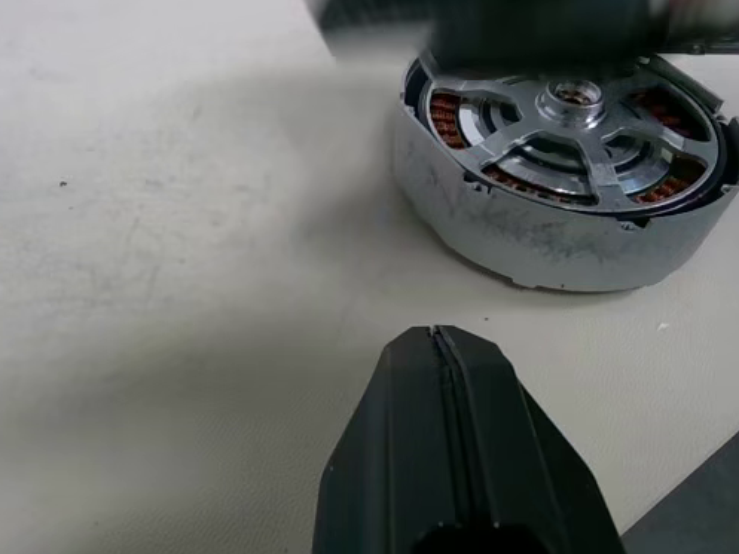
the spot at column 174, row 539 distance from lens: 3.8 inches
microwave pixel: Microwave not found
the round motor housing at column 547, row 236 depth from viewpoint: 5.0 inches
